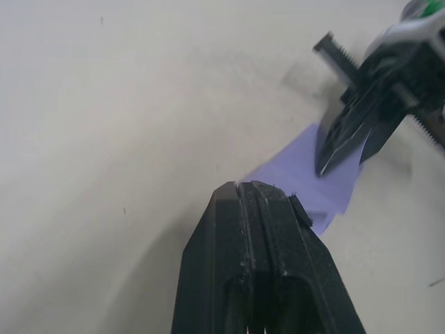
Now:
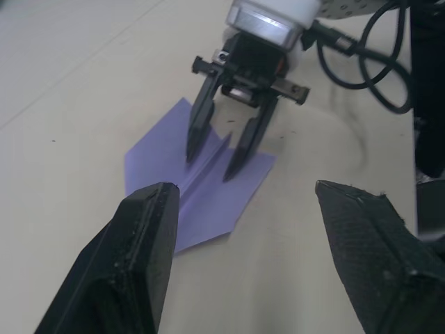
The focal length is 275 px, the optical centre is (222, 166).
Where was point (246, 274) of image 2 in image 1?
hidden
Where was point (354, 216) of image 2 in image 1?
on the gripper
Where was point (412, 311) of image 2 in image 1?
on the gripper
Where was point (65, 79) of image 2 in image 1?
out of view
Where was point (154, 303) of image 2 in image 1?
on the gripper
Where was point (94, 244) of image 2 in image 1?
on the gripper
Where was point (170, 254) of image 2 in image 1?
on the gripper
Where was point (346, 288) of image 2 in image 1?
on the gripper
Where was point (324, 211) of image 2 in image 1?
on the gripper
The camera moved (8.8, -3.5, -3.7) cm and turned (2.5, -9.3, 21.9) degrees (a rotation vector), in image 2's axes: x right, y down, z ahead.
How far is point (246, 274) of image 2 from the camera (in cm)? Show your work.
Match in image 1: hidden, so can't triangulate
Estimated depth ≈ 18.2 cm
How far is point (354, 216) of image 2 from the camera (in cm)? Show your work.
Match in image 1: it moves with the camera, so can't triangulate
Estimated depth ≈ 7.3 cm
